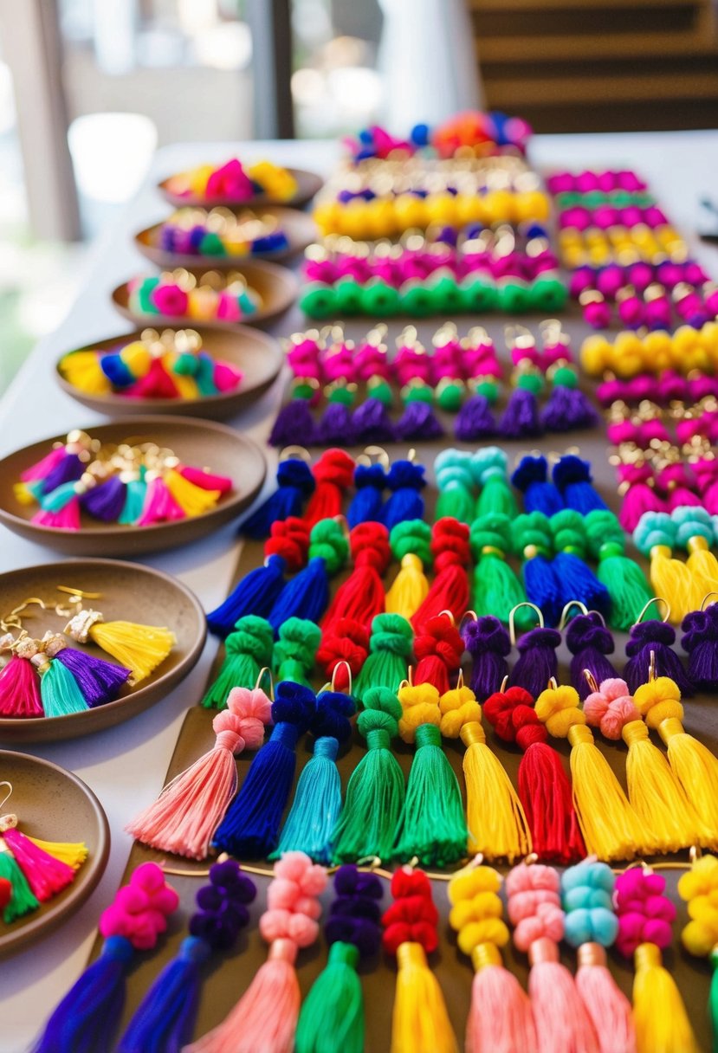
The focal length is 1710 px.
Check which is bigger: the brown ceramic dish at (210, 408) or the yellow tassel at (591, 779).
=> the brown ceramic dish
how long is the thing, the tassel earring at (320, 779)
Measure in inches.
=> 3.1 inches
What's the straight distance from the pink tassel at (205, 783) over to the blue tassel at (268, 779)? Measure in inches.
=> 1.0 inches
